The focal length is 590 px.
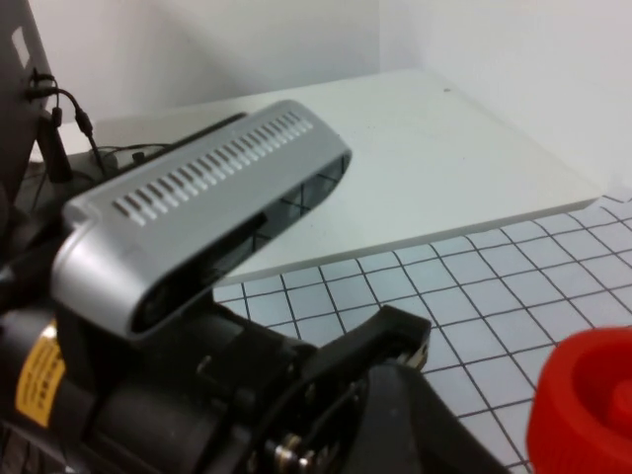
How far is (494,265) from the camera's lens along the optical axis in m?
0.570

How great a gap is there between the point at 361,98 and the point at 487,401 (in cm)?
65.9

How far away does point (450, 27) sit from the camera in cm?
92.6

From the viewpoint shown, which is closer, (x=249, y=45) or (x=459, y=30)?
(x=459, y=30)

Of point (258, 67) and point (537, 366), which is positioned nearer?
point (537, 366)

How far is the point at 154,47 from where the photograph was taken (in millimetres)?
1046

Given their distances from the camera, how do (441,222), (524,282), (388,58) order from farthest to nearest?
1. (388,58)
2. (441,222)
3. (524,282)

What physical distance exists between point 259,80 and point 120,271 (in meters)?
1.076

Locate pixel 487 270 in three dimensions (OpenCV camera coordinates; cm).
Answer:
(16.8, 2.3, 56.4)

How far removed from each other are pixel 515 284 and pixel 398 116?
0.441 meters

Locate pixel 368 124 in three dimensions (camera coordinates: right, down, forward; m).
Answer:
(0.090, -0.181, 0.895)

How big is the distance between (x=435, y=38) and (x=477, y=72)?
0.134 metres

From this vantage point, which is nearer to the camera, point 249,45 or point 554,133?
point 554,133

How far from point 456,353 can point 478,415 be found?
62mm

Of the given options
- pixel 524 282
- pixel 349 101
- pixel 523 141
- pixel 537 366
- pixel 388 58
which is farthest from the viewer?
pixel 388 58

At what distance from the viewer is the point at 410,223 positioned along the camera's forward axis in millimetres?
661

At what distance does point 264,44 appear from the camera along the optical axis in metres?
1.104

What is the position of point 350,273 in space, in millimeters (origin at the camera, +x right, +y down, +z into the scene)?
(40, 27, 579)

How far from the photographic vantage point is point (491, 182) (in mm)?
723

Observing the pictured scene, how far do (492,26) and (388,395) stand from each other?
2.712 feet

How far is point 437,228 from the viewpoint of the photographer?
2.122 ft

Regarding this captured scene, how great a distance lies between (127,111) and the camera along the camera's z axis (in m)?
1.095

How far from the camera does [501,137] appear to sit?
2.689 ft
